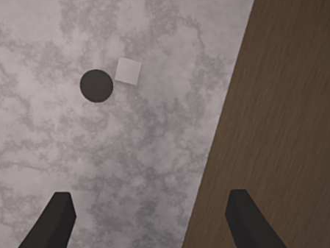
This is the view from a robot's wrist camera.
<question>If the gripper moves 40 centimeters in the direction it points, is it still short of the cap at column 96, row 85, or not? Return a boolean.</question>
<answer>False</answer>
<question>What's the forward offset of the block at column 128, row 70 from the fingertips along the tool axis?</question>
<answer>0.259 meters.</answer>
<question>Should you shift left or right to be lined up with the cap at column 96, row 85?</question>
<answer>Left.</answer>
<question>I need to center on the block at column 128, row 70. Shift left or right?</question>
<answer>Left.</answer>
